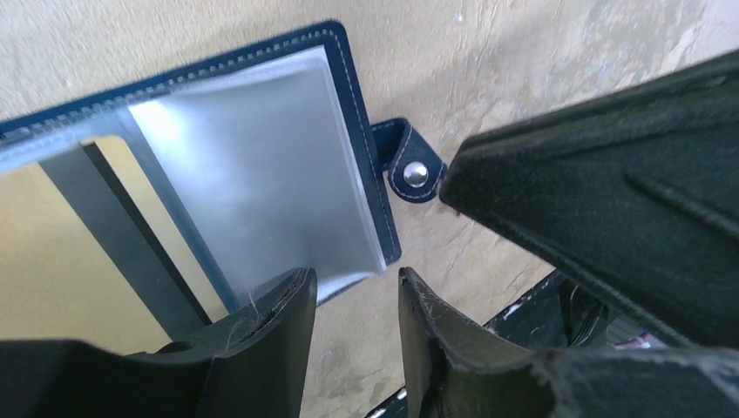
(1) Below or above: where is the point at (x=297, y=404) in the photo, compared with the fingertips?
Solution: below
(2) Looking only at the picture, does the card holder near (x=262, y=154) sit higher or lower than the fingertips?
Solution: higher
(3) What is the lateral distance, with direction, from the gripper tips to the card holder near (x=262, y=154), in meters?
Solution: left 0.032 m
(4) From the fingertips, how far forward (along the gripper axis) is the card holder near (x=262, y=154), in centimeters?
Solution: about 2.2 cm
